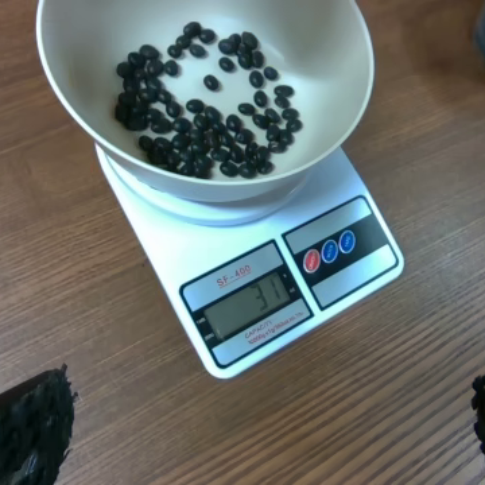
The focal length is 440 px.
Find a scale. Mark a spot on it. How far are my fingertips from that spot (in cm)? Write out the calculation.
Where the fingertips would meet: pixel (281, 398), depth ~ 9.5 cm
Scale: pixel (267, 262), depth ~ 27.6 cm
Ahead = object depth - fingertip depth = 27.6 - 9.5 = 18.1 cm
Right of the fingertips ~ -1.1 cm
Down from the fingertips ~ -2.2 cm
Total distance = sqrt(ahead**2 + right**2 + down**2) = sqrt(18.1**2 + (-1.1)**2 + (-2.2)**2) = 18.3 cm
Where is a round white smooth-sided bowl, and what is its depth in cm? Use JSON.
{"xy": [309, 31], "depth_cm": 27.7}
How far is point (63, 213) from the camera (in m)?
0.28
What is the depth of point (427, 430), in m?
0.29
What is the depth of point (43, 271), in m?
0.27
